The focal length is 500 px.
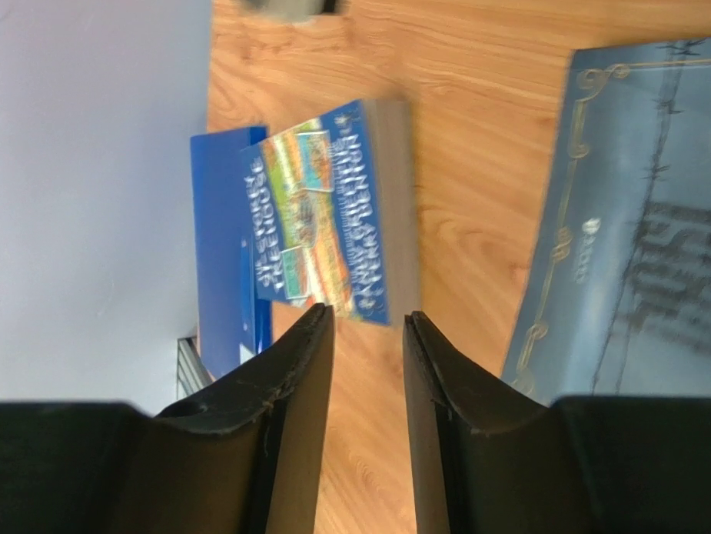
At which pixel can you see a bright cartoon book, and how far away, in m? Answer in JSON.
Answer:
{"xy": [324, 224], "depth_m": 0.335}

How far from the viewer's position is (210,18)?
60.8 cm

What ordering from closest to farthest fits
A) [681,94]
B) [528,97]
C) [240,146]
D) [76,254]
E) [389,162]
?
[681,94], [528,97], [389,162], [240,146], [76,254]

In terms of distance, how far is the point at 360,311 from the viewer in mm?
311

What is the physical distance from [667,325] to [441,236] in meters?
0.135

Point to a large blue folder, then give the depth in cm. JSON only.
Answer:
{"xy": [225, 242], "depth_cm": 55.6}

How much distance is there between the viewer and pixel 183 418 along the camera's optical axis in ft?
0.231

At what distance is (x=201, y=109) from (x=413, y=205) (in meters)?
0.467

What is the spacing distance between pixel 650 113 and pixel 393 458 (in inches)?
10.40

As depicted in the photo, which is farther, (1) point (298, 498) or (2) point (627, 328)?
(2) point (627, 328)

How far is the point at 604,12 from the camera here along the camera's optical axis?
0.188 meters

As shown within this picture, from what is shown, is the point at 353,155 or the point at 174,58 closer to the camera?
the point at 353,155

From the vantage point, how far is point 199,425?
6.5 centimetres

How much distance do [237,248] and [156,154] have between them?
0.233 m

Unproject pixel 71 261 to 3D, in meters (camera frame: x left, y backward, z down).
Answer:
(0.378, -0.662, -0.007)

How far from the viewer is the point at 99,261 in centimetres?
68.3

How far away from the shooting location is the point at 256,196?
425mm

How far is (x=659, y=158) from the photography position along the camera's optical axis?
0.527 feet

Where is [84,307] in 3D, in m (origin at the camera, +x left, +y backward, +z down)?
(0.380, -0.700, 0.057)
